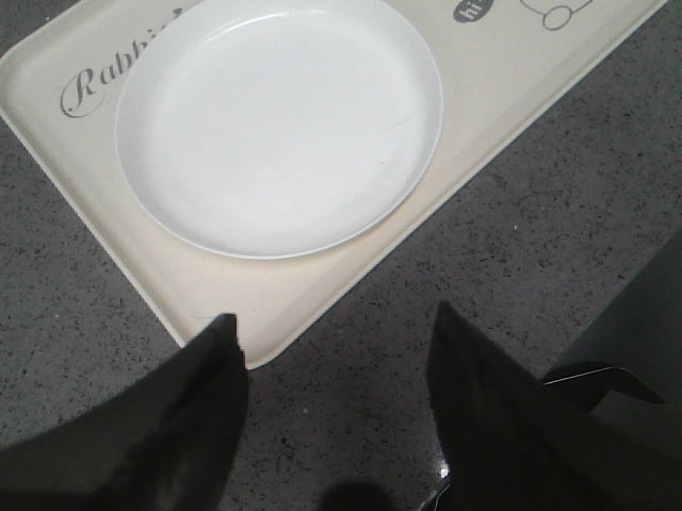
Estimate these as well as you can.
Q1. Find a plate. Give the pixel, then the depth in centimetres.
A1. (278,121), 31.3 centimetres

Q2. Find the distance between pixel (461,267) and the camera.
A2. 27.3 centimetres from the camera.

